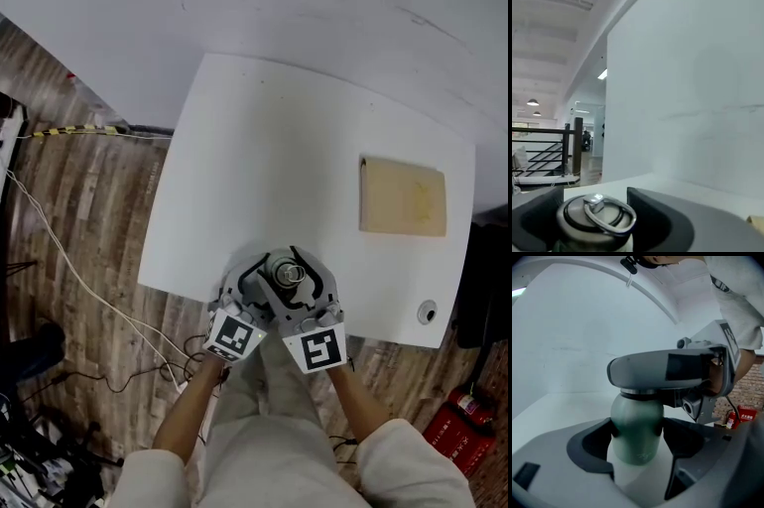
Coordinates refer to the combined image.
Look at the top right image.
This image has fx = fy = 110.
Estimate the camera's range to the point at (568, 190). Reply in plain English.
The camera sees the point at (568, 190) at a depth of 285 mm.
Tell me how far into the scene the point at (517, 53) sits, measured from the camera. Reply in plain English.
Relative to the camera, the point at (517, 53) sits at a depth of 1875 mm.
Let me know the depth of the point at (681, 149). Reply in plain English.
From the lens, the point at (681, 149) is about 520 mm away.
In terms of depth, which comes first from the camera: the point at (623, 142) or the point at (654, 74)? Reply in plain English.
Comparing how far the point at (623, 142) and the point at (654, 74) are from the camera, the nearer is the point at (654, 74).
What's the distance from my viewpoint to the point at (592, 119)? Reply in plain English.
The point at (592, 119) appears at a camera distance of 4758 mm.
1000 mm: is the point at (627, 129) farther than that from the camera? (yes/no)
no
